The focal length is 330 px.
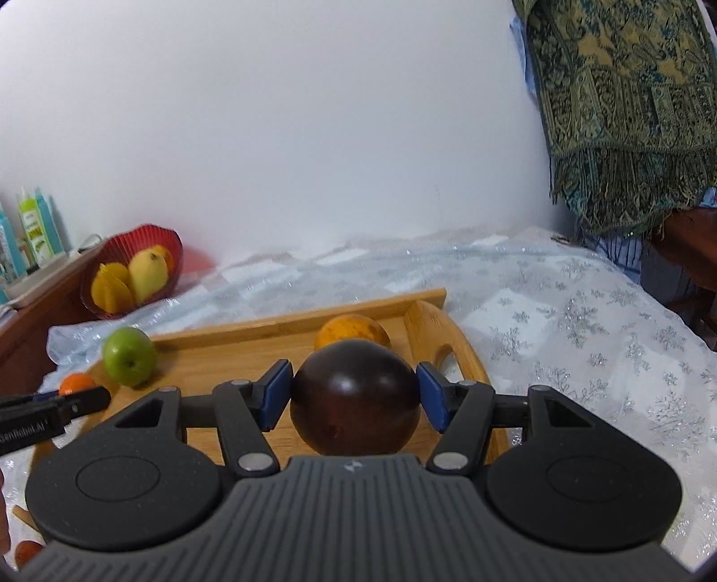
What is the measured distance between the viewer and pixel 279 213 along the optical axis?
24.05 inches

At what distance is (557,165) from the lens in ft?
1.56

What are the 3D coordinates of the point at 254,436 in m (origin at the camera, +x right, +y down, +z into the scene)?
(-0.022, 0.034, 0.067)

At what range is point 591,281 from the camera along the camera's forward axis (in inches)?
12.47

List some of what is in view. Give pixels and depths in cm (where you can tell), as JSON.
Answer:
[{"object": "mandarin", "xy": [76, 383]}, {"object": "tray", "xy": [237, 353], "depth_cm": 29.9}, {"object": "sparkly pale cloth", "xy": [559, 323], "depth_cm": 26.3}, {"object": "apple", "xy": [129, 355], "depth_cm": 25.5}, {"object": "dark brown round fruit", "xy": [356, 398], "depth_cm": 11.0}, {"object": "yellow-orange fruit", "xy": [352, 334]}]

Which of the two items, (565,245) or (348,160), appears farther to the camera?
(348,160)

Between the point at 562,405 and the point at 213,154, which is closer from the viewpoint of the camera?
the point at 562,405

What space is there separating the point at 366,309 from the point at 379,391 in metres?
0.19

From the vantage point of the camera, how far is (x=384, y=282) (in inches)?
15.70

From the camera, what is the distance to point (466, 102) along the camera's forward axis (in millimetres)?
506

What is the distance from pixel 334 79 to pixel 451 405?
0.56 m

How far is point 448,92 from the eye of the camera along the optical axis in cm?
50.0

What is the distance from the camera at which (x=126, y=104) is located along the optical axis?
0.49 m

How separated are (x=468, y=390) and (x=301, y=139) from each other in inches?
21.83

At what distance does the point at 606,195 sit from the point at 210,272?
0.70 metres

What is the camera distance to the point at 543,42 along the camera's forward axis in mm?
402

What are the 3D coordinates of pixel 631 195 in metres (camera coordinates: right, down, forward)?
(0.478, -0.157, 0.415)

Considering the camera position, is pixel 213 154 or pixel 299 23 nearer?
pixel 299 23
